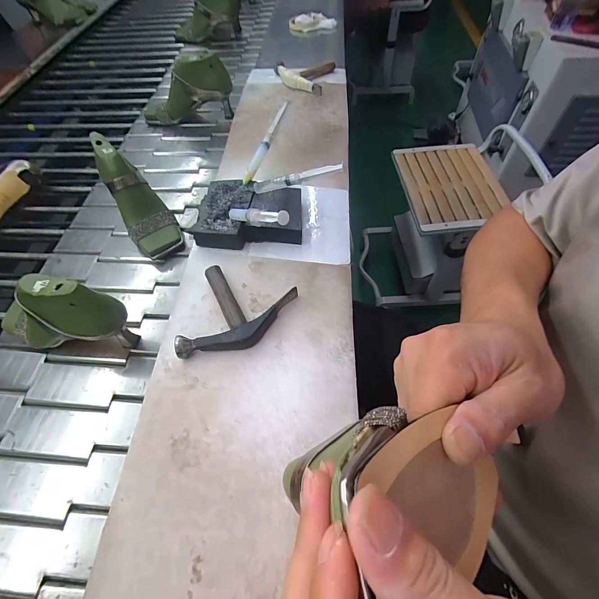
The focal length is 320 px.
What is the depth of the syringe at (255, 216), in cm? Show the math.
Endpoints: (228, 216), (289, 219)
True size ≈ 8.2 cm
Size in the image = √((289 − 228)² + (219 − 216)²) = 61 px
Depth = focal length × true size ÷ size in the image = 320 × 8.2 ÷ 61 = 43.0 cm
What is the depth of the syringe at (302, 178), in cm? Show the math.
Endpoints: (253, 189), (342, 168)
True size ≈ 13.6 cm
Size in the image = √((342 − 253)² + (189 − 168)²) = 91 px
Depth = focal length × true size ÷ size in the image = 320 × 13.6 ÷ 91 = 47.8 cm
